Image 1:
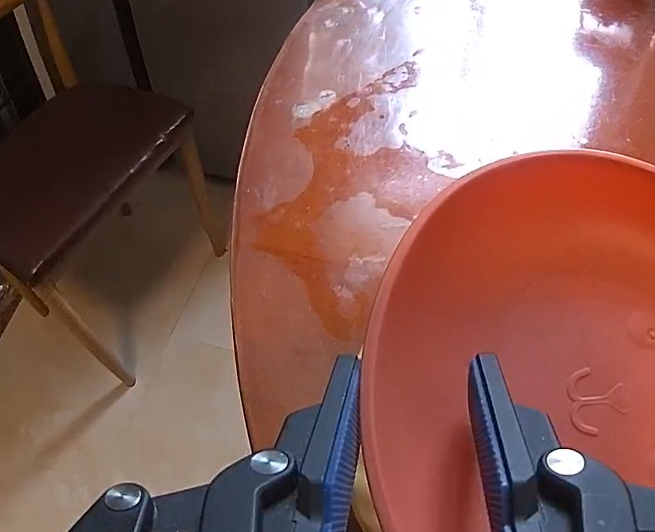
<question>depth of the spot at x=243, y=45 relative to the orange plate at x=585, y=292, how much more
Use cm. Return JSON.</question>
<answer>{"result_cm": 79.9}</answer>
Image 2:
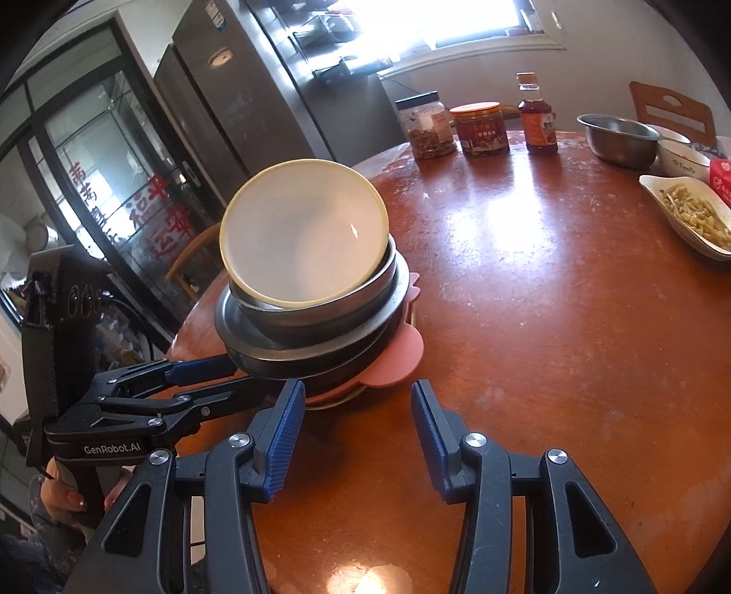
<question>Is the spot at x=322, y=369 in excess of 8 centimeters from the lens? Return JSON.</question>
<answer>{"result": true}</answer>
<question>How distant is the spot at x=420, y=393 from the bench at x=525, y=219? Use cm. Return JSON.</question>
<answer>{"result_cm": 25.0}</answer>
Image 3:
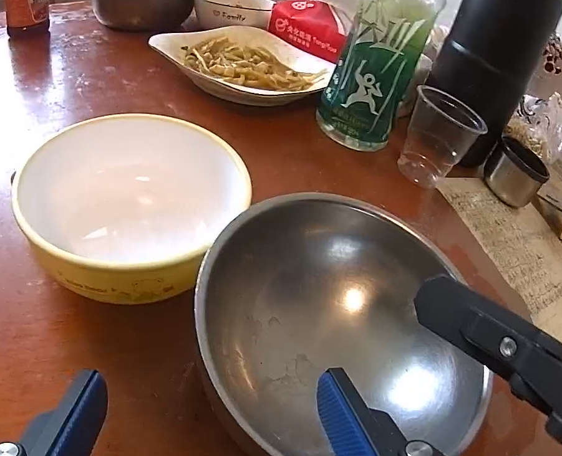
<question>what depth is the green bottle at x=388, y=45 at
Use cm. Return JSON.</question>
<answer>{"result_cm": 25.9}</answer>
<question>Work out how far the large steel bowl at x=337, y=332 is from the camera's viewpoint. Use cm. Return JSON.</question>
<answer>{"result_cm": 15.7}</answer>
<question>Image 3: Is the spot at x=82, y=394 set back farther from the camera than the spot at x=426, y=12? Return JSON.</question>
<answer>{"result": false}</answer>
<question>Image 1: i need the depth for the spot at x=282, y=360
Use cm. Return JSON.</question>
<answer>{"result_cm": 18.3}</answer>
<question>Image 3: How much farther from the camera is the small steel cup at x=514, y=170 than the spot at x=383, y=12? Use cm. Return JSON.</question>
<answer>{"result_cm": 8.3}</answer>
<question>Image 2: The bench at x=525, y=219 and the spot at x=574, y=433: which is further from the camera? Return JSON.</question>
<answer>{"result": "bench at x=525, y=219"}</answer>
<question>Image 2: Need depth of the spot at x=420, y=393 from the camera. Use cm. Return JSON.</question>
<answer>{"result_cm": 10.7}</answer>
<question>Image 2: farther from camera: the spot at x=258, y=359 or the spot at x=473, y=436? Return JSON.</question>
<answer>{"result": "spot at x=258, y=359"}</answer>
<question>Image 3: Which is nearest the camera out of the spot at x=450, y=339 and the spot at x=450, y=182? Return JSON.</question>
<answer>{"result": "spot at x=450, y=339"}</answer>
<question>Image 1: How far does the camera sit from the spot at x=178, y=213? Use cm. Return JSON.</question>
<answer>{"result_cm": 129.3}</answer>
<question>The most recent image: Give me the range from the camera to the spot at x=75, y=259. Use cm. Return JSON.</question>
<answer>{"result_cm": 12.4}</answer>
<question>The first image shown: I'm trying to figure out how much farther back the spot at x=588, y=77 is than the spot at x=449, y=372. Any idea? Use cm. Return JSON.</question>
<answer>{"result_cm": 16.7}</answer>
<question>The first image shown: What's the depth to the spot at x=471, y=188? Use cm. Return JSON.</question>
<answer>{"result_cm": 13.5}</answer>
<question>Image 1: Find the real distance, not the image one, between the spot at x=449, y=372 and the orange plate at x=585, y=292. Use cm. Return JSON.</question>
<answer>{"result_cm": 5.1}</answer>
